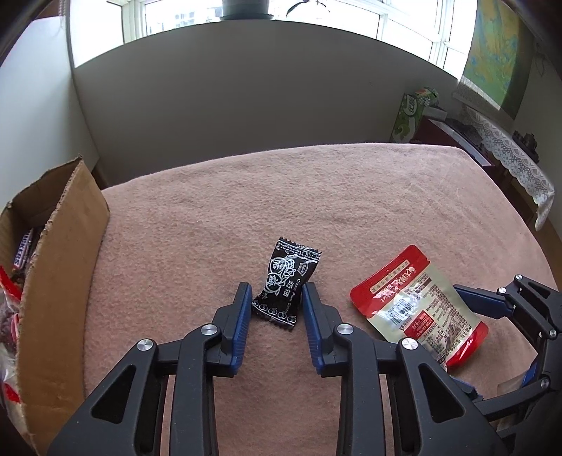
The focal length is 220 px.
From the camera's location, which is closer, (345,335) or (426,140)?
(345,335)

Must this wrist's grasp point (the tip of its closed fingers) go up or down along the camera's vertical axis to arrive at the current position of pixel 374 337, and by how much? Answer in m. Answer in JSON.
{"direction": "down", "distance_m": 0.028}

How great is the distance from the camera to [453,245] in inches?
6.06

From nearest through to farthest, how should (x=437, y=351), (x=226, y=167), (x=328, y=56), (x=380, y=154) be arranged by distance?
(x=437, y=351) < (x=226, y=167) < (x=380, y=154) < (x=328, y=56)

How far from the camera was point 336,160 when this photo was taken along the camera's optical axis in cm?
21.8

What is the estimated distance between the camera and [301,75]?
0.508 m

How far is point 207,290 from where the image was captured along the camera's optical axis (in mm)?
125

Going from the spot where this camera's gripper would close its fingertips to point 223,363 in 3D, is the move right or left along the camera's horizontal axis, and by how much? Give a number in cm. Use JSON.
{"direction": "left", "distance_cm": 1.8}

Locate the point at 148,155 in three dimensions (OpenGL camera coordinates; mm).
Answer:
(-392, 234, -544)

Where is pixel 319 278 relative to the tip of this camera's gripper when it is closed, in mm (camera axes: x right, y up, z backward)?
(27, 6, -3)

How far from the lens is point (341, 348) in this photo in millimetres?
64

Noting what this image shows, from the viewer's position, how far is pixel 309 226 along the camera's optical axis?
16.0 cm

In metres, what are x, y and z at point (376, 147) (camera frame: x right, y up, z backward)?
(0.131, 0.113, -0.246)

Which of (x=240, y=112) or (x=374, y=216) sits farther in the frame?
(x=240, y=112)

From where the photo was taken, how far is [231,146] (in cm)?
63.0

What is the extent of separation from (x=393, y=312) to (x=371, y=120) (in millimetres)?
812

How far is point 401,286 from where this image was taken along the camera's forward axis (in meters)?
0.124

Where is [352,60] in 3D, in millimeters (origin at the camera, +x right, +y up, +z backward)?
(240, 546, -491)

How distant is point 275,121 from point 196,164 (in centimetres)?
49.8

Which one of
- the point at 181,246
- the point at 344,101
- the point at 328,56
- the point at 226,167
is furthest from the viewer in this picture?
the point at 344,101

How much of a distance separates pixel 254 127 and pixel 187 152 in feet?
0.728

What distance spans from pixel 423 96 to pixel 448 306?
2.723ft

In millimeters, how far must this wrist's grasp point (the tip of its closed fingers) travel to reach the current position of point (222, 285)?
34

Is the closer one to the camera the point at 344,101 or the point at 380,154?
the point at 380,154

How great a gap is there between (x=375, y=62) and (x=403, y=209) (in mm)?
676

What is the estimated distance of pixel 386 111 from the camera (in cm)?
67.2

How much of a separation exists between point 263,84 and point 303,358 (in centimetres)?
63.2
